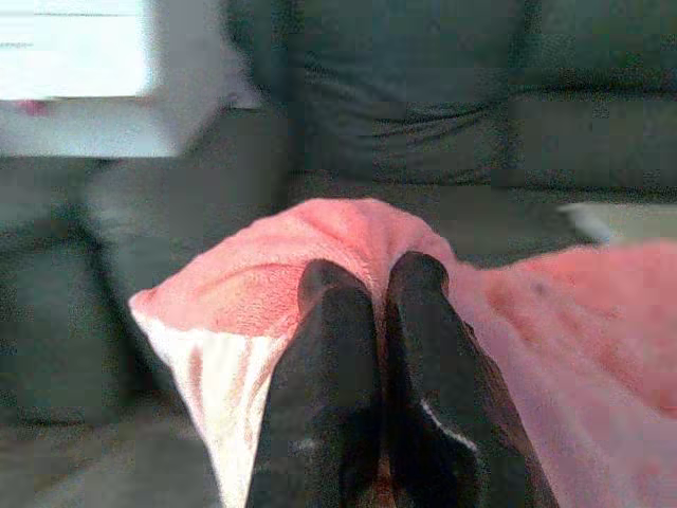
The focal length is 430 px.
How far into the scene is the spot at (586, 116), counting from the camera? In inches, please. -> It's 38.4 in away.
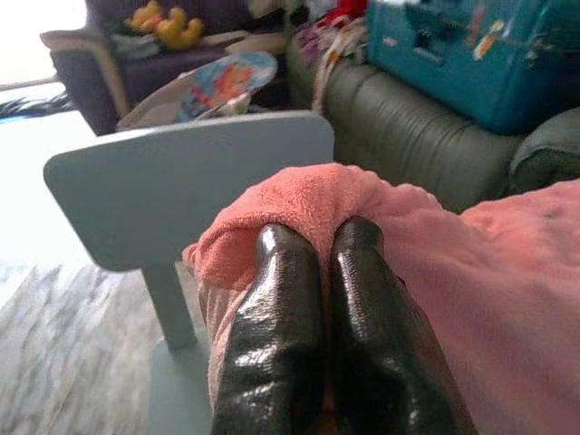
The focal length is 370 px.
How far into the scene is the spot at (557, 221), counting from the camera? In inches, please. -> It's 7.0 in away.
